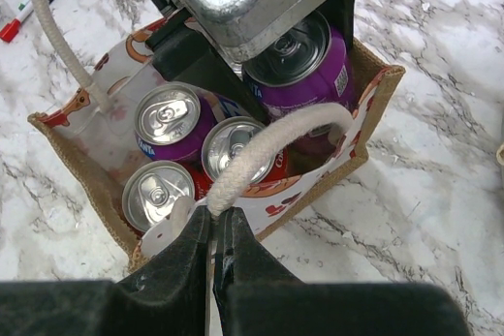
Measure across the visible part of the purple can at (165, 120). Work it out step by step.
True span ~ 6.3 cm
Endpoints: (135, 118), (214, 125)
Span in the image = sqrt((214 - 135)**2 + (125 - 118)**2) = 79 px
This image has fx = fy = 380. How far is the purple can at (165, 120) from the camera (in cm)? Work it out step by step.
Distance = focal length * true span / span in the image = 380 * 6.3 / 79 = 30.3 cm
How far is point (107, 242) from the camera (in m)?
0.385
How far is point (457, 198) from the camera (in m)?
0.346
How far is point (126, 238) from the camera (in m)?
0.229
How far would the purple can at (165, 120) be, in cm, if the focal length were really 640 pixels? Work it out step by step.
Distance = focal length * true span / span in the image = 640 * 6.3 / 79 = 51.0 cm
